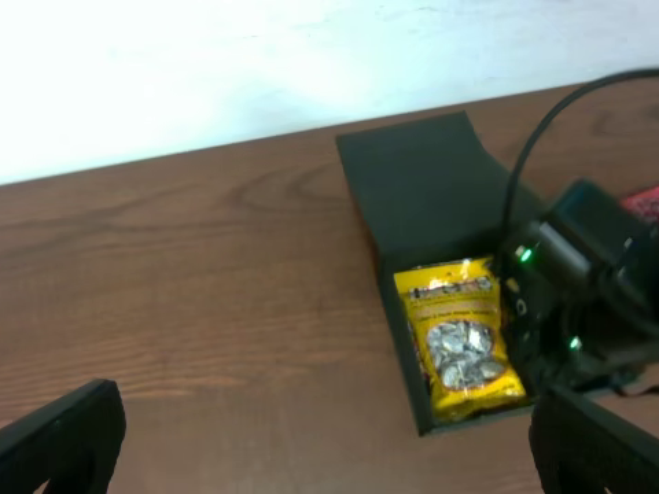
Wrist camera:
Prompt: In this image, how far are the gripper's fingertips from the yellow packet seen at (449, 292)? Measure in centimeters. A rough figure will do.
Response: It measures 39 cm.

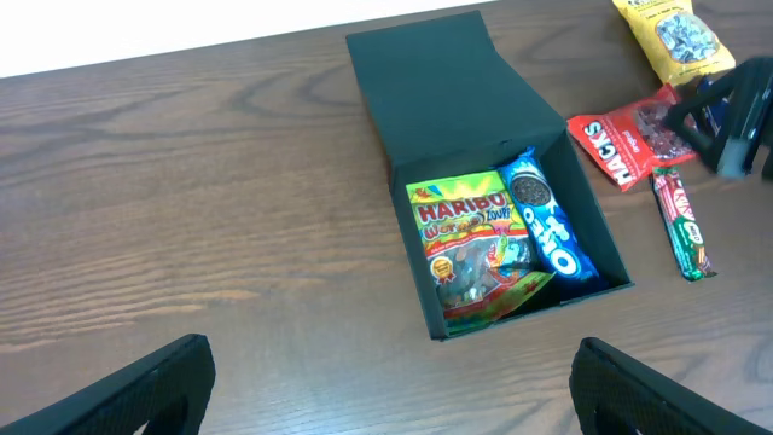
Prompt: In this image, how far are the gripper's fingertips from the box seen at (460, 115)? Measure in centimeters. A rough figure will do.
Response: It measures 40 cm.

